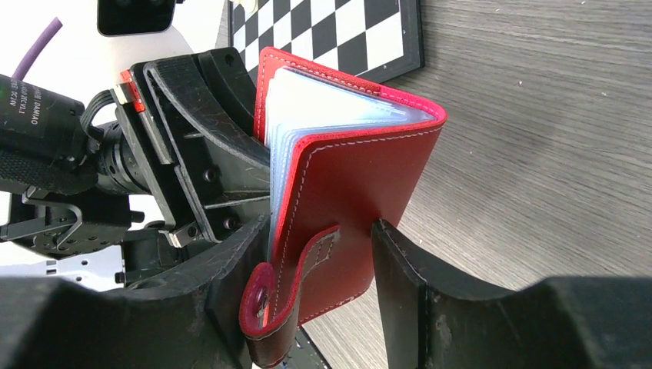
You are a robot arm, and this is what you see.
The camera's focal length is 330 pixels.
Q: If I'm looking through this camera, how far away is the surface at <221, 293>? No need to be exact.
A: 8 centimetres
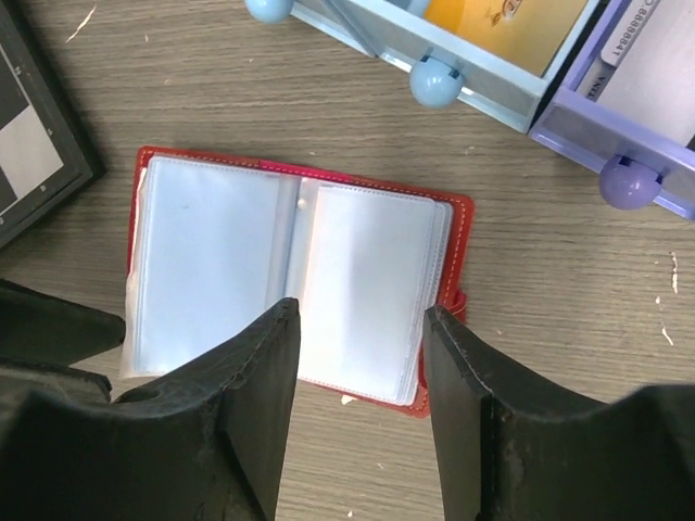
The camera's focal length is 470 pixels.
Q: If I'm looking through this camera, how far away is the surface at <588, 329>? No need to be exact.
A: 20 centimetres
